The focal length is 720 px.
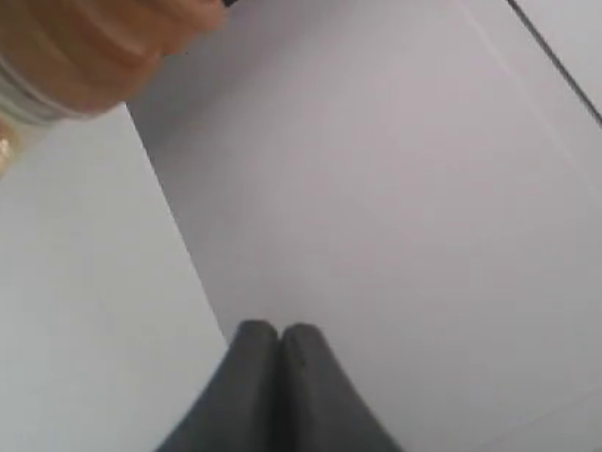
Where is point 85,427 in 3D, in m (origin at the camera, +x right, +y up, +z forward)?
(-0.118, -0.110, 0.402)

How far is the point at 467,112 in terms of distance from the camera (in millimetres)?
1016

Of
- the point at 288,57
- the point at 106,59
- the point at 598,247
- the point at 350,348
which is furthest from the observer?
the point at 288,57

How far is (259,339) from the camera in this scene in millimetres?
109

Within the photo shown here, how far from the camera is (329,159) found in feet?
3.584

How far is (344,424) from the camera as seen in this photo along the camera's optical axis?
87 millimetres

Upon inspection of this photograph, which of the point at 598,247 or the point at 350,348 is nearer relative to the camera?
the point at 598,247

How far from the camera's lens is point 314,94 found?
3.668 ft

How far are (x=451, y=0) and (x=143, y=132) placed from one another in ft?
1.822

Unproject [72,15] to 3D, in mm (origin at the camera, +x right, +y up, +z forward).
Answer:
(-37, 34, 116)

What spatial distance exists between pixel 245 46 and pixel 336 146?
0.807 ft

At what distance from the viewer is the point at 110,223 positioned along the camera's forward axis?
534mm

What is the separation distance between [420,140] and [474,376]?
331 mm

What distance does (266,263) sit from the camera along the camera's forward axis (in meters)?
1.109

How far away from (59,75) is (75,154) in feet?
1.443

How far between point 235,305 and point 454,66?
19.03 inches

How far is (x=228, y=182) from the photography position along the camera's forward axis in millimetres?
1160

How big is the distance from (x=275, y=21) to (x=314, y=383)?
1126 mm

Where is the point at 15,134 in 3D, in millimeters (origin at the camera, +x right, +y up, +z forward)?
(-55, 18, 139)

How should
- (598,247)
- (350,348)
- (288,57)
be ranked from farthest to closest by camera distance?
1. (288,57)
2. (350,348)
3. (598,247)

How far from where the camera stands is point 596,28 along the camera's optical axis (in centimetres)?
95.5

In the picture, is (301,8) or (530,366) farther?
(301,8)

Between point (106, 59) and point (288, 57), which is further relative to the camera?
point (288, 57)
